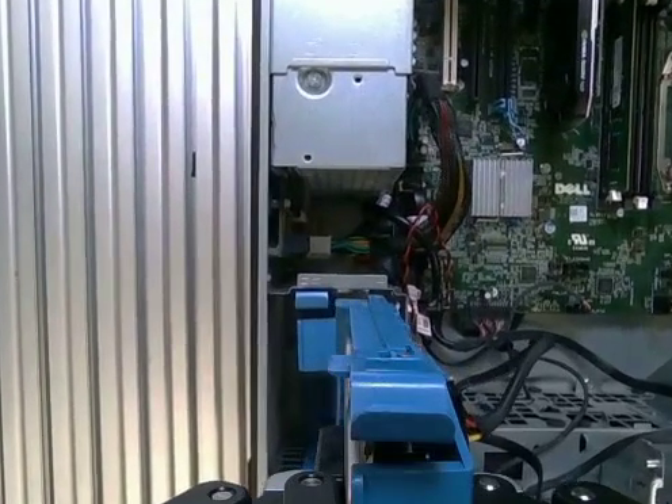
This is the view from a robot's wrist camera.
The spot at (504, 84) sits 397 millimeters from the camera.
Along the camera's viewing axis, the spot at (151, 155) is 420 millimeters out.
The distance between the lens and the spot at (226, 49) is 424 millimeters.
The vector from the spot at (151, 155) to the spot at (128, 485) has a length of 261 millimeters.
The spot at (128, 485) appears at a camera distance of 413 millimeters.
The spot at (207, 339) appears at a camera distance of 418 millimeters.
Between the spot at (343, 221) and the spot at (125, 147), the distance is 181 millimeters.
